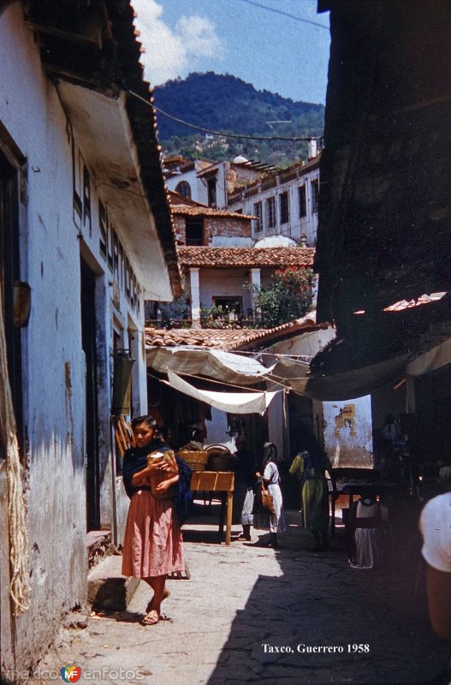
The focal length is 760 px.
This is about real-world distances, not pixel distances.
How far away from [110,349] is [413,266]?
3.51m

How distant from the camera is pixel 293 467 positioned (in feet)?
38.9

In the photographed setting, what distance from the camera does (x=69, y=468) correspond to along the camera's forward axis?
17.8 ft

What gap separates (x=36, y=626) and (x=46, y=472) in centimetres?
87

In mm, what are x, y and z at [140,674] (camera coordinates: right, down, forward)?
(-501, 1962, 4520)

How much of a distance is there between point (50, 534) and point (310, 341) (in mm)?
17537

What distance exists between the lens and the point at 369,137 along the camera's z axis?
176 inches

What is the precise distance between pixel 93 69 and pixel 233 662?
3990 millimetres

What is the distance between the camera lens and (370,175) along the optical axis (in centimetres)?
502

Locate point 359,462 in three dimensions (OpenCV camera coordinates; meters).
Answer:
(3.40, 3.06, 19.45)

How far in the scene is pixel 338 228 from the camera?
19.3 feet

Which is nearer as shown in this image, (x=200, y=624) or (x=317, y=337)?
(x=200, y=624)

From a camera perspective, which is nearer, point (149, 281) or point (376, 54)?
point (376, 54)

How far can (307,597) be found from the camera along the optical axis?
707 cm

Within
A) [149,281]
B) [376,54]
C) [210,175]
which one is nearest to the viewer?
[376,54]

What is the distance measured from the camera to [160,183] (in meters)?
7.66

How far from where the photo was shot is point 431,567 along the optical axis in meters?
4.01

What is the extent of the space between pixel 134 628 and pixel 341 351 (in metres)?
6.05

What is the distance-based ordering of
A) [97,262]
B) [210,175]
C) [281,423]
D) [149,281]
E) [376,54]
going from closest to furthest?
[376,54], [97,262], [149,281], [281,423], [210,175]

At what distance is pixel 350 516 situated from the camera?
916 cm

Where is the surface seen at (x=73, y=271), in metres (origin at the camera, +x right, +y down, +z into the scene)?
(-1.21, -0.57, 6.09)

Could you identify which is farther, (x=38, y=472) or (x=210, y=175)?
(x=210, y=175)

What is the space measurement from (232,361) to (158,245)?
14.0 ft
